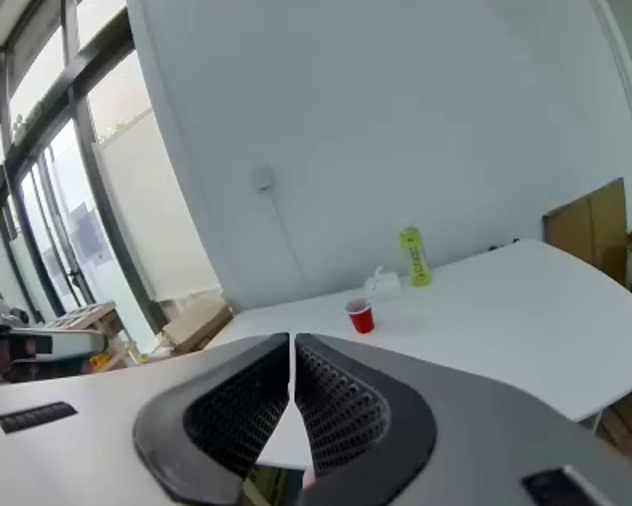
the cup at column 360, row 317 or the spot at column 245, row 265 nearer camera: The cup at column 360, row 317.
the cup at column 360, row 317 to the spot at column 415, row 200 straight line: 49 centimetres.
d(the spot at column 509, row 204, the spot at column 338, row 409): 106 centimetres.
camera depth of the spot at column 183, row 71: 74 centimetres.
depth to the spot at column 415, row 200: 84 centimetres.
nearest to cam (the spot at column 381, row 154|the spot at column 338, row 409): The spot at column 338, row 409.
estimated 3D distance, the spot at column 252, row 12 to the spot at column 183, row 71: 38 centimetres.
the spot at column 509, row 204 distance to camera: 80 centimetres.
